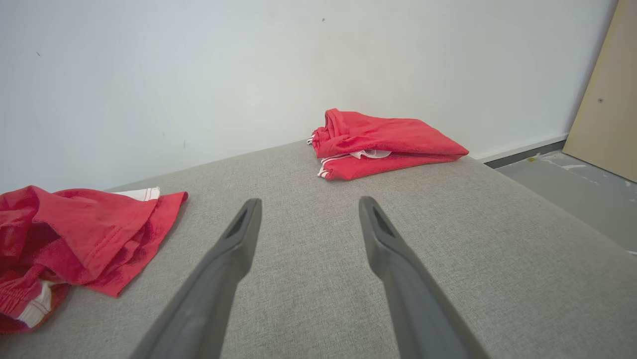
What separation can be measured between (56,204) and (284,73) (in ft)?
1.52

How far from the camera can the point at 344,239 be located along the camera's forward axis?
238 mm

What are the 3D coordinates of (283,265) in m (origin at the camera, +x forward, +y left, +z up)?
(0.221, 0.032, -0.078)

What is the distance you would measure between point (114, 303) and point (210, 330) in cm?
21.9

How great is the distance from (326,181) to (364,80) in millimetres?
395

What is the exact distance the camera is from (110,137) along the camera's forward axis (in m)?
0.53

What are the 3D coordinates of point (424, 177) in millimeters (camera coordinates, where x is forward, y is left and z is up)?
(313, -135, 1)

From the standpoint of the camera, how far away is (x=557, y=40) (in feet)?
2.29

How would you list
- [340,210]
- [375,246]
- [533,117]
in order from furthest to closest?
1. [533,117]
2. [340,210]
3. [375,246]

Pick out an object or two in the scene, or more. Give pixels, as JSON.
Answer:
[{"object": "beige panel", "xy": [605, 99]}]

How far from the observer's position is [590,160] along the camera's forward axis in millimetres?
853

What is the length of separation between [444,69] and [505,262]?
23.75 inches

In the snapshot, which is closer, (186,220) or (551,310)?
(551,310)

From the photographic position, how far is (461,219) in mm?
246

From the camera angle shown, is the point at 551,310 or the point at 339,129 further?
the point at 339,129

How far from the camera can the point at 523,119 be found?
0.81 m

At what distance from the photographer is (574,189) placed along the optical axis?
0.77m

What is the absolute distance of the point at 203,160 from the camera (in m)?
0.60
